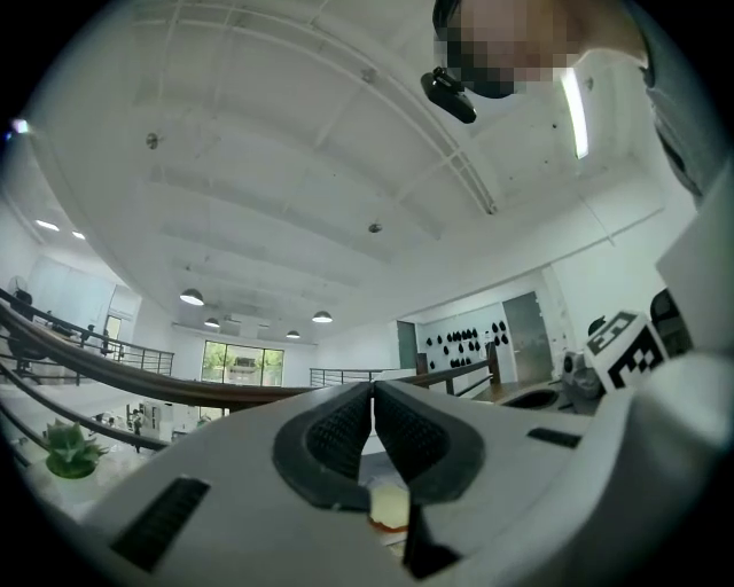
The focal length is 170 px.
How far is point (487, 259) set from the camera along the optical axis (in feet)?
8.899

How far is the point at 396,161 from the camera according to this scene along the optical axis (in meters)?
2.100

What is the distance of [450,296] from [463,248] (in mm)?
990

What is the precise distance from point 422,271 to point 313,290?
11.052 ft

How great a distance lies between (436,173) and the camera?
2.243 meters

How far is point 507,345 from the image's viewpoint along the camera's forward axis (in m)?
3.563

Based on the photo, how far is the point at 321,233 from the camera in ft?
10.752

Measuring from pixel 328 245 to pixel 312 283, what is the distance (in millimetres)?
1621

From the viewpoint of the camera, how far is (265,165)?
1984 millimetres

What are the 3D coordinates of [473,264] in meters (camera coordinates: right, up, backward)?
(1.936, 0.543, -2.905)

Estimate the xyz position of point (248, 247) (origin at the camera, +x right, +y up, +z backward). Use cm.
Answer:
(-275.8, 106.7, -343.6)

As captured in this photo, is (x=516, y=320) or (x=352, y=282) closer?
(x=516, y=320)

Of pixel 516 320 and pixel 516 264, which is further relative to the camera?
pixel 516 320

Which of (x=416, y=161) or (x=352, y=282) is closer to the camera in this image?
(x=416, y=161)

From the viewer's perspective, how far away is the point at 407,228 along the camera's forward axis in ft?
11.147

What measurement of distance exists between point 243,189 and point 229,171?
1.275 feet

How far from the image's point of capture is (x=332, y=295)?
566.5 cm
